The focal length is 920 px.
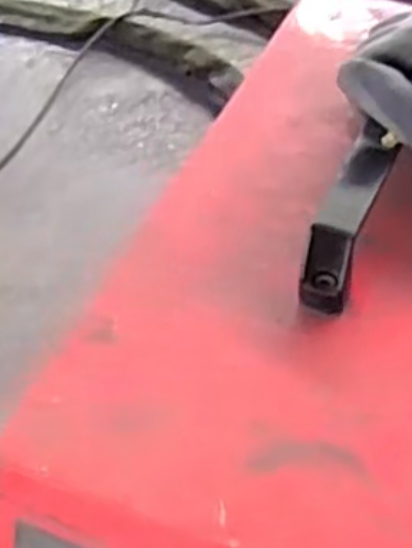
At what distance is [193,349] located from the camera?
1.671 ft

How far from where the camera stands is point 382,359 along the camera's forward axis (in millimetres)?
500

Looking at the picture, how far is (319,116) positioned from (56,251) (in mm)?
455

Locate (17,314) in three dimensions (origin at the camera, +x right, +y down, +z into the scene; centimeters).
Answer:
(-19.4, 4.4, 97.7)

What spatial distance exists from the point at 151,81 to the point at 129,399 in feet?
2.533

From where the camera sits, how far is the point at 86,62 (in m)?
1.202

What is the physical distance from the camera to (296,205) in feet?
1.906

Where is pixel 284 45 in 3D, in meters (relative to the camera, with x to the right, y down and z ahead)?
(0.058, -0.163, 0.679)

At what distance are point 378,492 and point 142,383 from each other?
0.460 ft

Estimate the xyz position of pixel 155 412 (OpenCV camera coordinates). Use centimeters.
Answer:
(-2.6, 7.4, 48.5)

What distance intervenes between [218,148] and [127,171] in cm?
50.6

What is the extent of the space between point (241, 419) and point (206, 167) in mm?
190

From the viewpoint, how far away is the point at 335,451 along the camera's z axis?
1.514 feet

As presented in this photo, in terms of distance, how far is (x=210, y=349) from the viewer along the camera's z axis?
0.510 m

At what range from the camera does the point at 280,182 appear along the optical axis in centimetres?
59.7

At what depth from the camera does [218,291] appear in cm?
53.8

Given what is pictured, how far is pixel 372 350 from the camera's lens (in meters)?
0.505

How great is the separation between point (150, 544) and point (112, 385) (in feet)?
0.299
